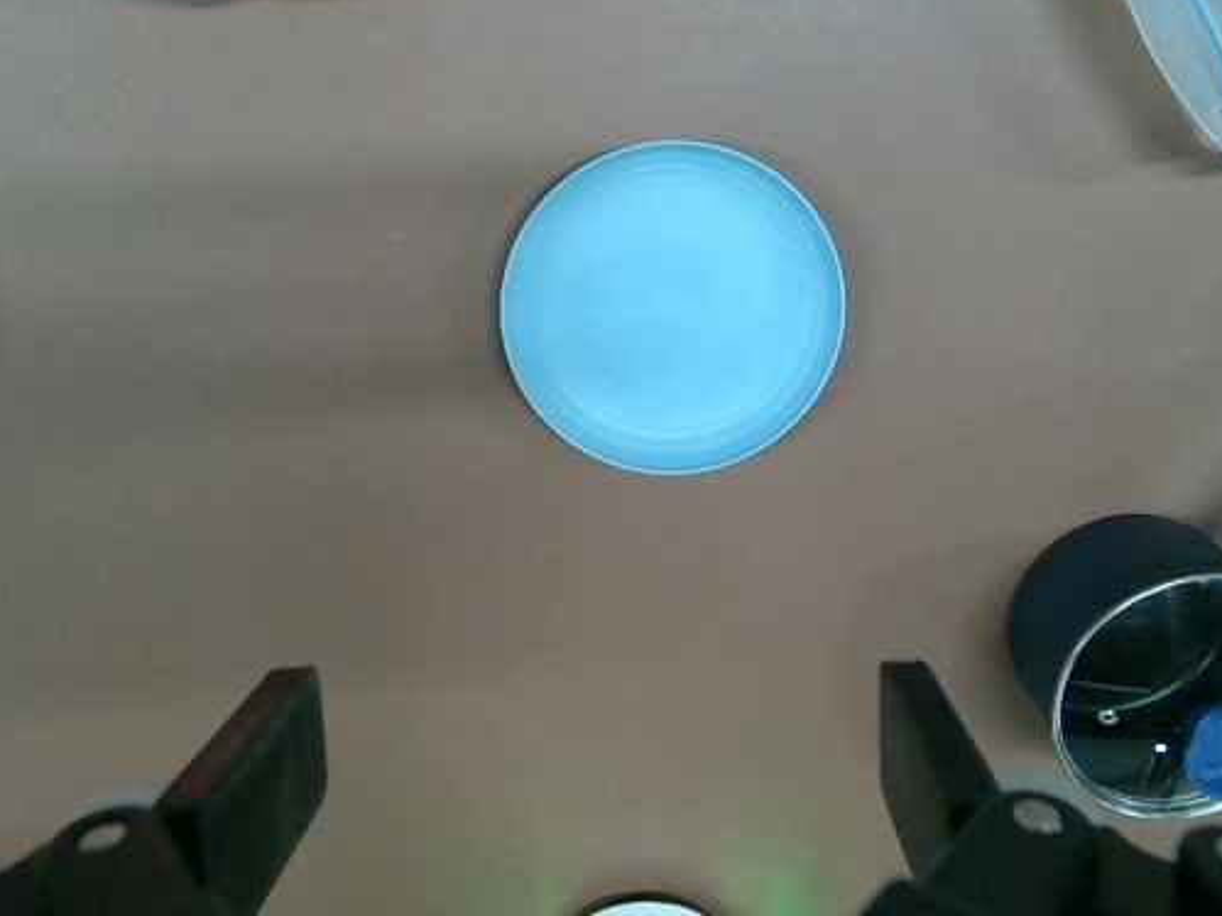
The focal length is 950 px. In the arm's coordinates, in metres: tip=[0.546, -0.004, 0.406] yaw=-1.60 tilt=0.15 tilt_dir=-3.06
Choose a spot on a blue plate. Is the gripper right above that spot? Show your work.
Blue plate: pixel (674, 292)
Where the gripper would land: (628, 248)
Offset right in the image ≈ 0.027 m
Offset up in the image ≈ -0.027 m
Image right, in the arm's axes = (cos(yaw), sin(yaw)) = (cos(-1.60), sin(-1.60)) = (-0.029, -1.000)
Image up, in the arm's axes = (-sin(yaw), cos(yaw)) = (1.000, -0.029)
Move = offset right × image right + offset up × image up = 0.027 × (-0.029, -1.000) + (-0.027) × (1.000, -0.029) = (-0.028, -0.026) m
Goal = tip + move = (0.546, -0.004) + (-0.028, -0.026) = (0.518, -0.030) m
Length of the move = √((-0.028)² + (-0.026)²) = 0.038 m
Lined up (within 0.02 m)? 0.038 ≥ 0.02, so no
